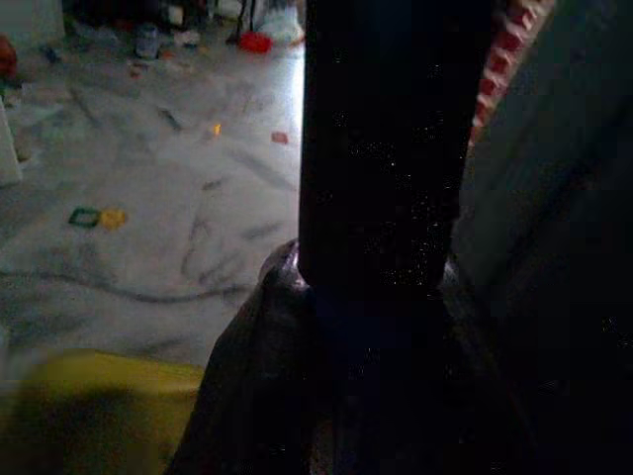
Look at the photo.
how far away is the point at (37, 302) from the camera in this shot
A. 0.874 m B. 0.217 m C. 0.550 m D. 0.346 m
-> A.
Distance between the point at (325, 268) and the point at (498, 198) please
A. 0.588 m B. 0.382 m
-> B.
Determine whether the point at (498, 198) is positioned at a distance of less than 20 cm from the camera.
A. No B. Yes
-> A.
